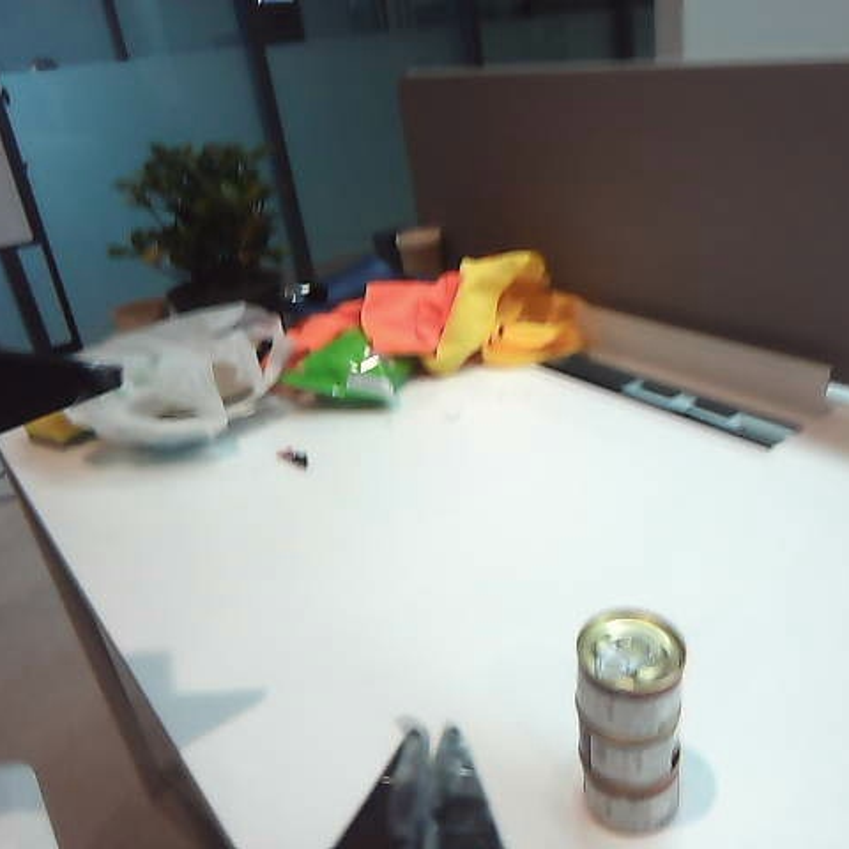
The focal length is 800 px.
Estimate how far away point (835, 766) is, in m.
0.452
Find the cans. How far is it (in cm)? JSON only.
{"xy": [630, 720], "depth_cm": 38.8}
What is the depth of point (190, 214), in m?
1.091
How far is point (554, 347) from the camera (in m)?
1.037
